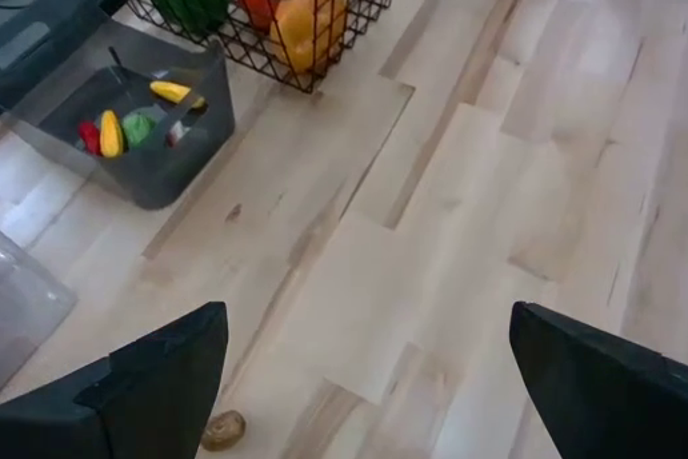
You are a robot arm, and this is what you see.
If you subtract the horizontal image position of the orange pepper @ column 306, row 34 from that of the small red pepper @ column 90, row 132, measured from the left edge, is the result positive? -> no
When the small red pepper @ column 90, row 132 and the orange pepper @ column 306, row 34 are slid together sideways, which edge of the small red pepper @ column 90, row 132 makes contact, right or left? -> right
